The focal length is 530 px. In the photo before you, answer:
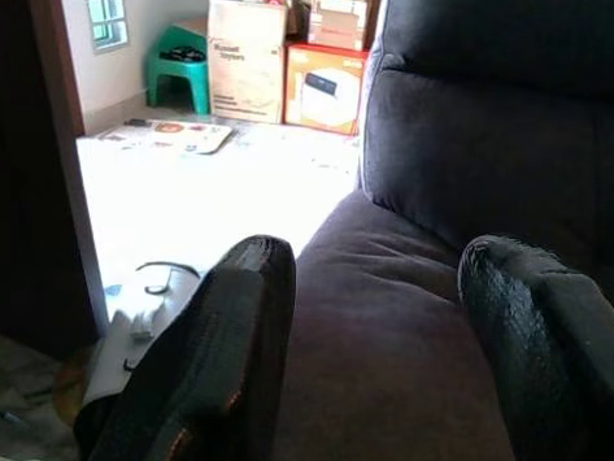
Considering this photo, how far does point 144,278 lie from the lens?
1085mm

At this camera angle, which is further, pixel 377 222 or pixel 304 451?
pixel 377 222

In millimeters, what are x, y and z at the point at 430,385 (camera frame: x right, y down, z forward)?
(100, 126, 421)

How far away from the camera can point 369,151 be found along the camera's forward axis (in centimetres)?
69.6

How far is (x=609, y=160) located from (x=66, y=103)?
0.816 m

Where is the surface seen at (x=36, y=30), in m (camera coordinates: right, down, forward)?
(-0.409, -0.304, 0.814)

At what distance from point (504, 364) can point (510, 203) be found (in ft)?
1.856

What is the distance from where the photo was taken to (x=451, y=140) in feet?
2.039

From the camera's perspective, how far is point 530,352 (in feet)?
0.232

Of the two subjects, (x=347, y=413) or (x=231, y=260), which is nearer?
(x=231, y=260)

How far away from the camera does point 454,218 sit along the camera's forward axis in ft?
2.064

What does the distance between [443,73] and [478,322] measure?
1.946 ft

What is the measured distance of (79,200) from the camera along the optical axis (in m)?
0.950

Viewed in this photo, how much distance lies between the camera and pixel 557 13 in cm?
56.4

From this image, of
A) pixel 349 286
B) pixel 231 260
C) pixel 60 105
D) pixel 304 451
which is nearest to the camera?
pixel 231 260

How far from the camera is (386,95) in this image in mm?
669

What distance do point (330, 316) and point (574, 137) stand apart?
0.368 m

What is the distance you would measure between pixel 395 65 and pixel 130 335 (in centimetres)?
63.3

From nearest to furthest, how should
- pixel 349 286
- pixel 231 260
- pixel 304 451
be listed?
1. pixel 231 260
2. pixel 304 451
3. pixel 349 286

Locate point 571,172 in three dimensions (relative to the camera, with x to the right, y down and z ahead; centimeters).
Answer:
(31.3, -6.9, 59.3)

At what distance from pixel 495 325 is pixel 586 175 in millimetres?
591

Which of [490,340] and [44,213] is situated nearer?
[490,340]

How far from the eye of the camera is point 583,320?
0.208 ft
